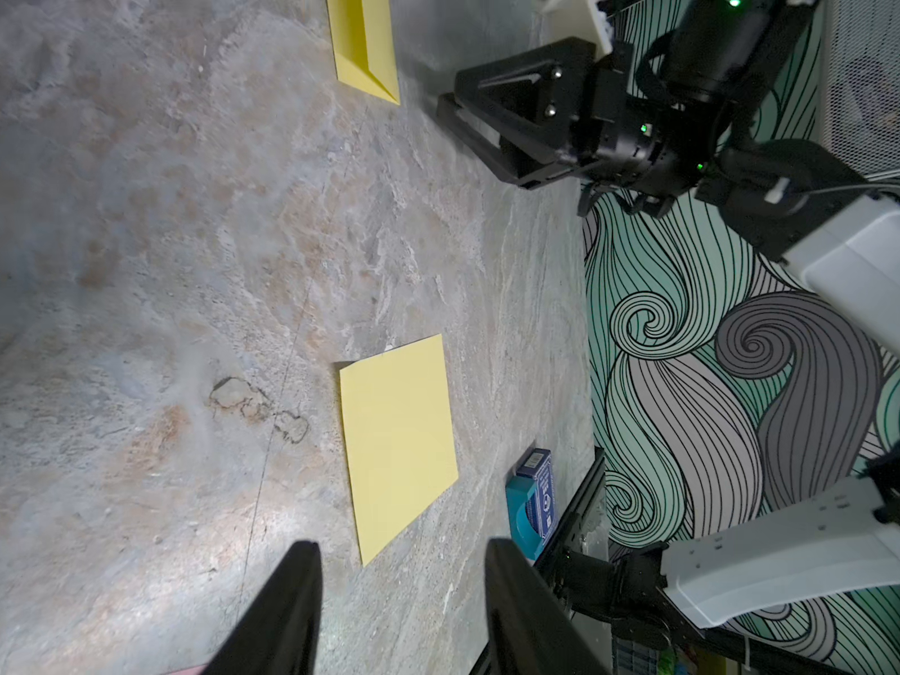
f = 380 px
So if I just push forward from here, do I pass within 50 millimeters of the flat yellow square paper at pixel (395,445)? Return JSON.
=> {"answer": false}
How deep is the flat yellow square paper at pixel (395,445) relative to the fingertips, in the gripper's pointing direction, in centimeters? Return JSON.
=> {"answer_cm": 14.3}
